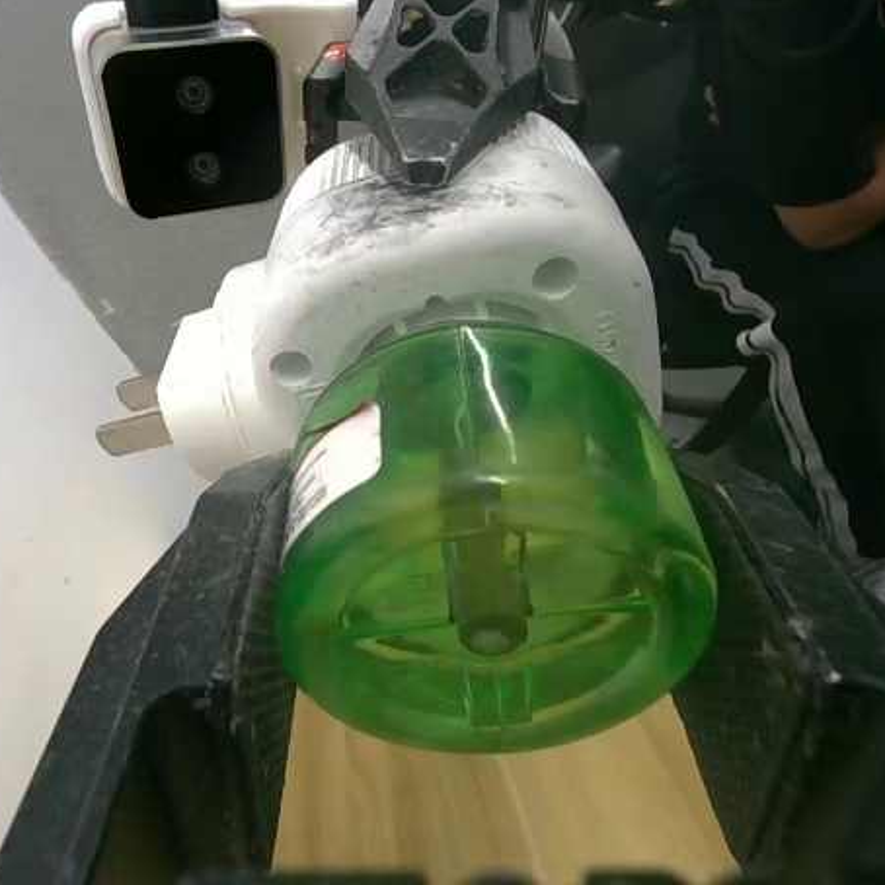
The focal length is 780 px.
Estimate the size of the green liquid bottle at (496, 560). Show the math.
Physical span ~ 4.5 cm
Edge pixels: (496, 326), (496, 751)
Span in pixels = 751 - 326 = 425 px
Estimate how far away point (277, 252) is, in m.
0.104
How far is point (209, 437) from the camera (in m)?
0.108
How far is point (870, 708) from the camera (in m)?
0.057
